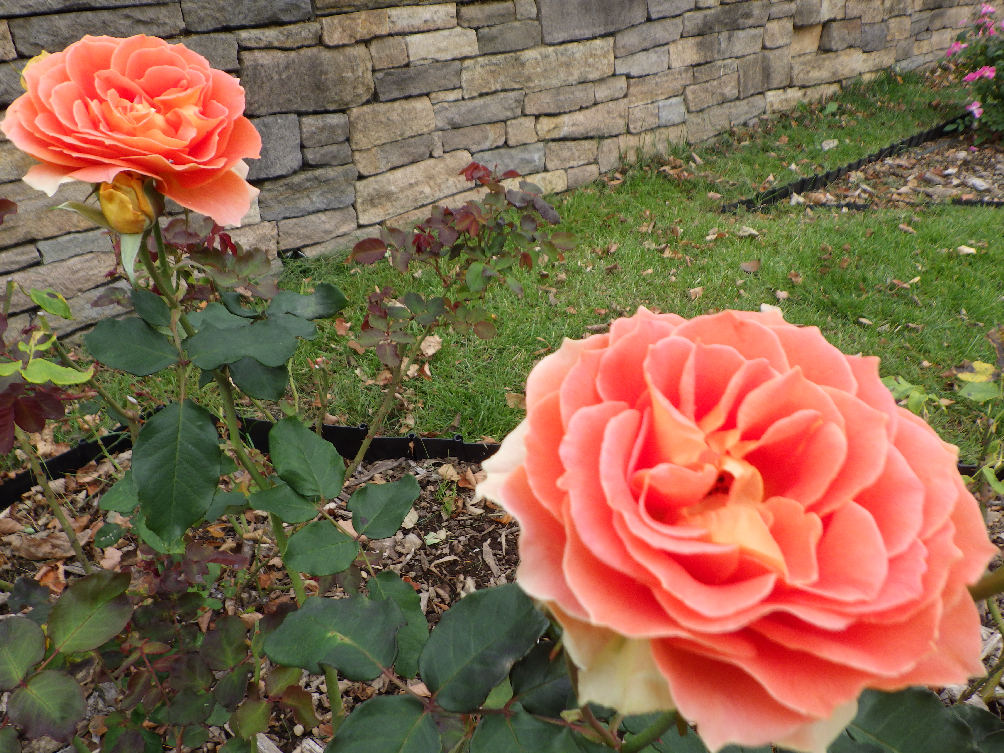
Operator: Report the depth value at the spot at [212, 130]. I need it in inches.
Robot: 13.8
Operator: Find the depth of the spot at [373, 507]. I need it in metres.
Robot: 0.397
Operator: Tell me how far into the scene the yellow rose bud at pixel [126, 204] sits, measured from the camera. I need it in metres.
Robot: 0.339
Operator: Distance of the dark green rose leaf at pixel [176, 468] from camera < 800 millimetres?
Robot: Yes.
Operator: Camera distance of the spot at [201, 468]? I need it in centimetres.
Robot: 35.4
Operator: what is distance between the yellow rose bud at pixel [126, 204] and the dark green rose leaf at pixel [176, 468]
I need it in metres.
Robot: 0.120
